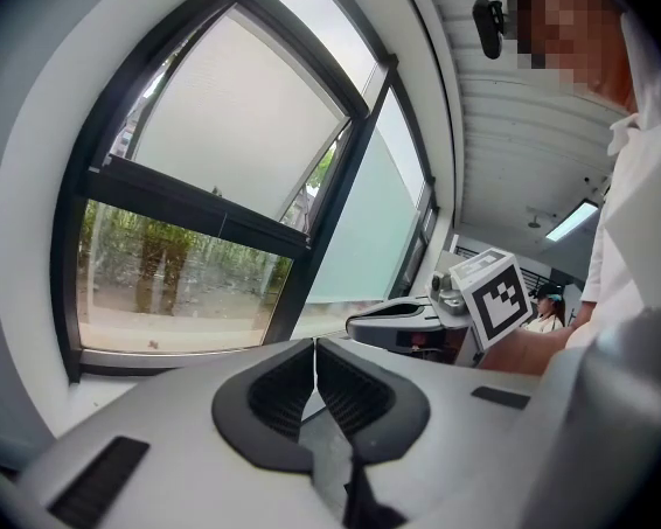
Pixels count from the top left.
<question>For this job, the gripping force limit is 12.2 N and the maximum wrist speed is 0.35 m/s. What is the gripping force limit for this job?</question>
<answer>The gripping force limit for this job is 12.2 N.</answer>
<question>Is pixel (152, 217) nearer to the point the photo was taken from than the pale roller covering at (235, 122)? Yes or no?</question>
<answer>yes</answer>
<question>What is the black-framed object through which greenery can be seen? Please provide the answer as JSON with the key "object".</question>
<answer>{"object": "window"}</answer>
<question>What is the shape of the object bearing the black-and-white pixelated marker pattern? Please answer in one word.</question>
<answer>Cube</answer>
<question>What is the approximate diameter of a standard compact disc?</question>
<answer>About 12 centimetres</answer>
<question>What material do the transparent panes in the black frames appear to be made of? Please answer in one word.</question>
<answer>Glass</answer>
